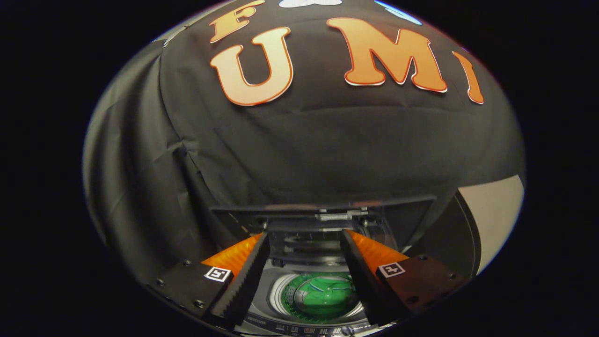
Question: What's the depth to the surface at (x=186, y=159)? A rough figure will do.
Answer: about 49 cm

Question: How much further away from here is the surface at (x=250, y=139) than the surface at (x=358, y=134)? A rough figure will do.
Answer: about 10 cm

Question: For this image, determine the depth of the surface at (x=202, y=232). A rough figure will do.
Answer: about 53 cm

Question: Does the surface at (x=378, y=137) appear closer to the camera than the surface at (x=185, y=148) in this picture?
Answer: yes

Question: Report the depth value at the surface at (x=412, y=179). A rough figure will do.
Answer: about 47 cm

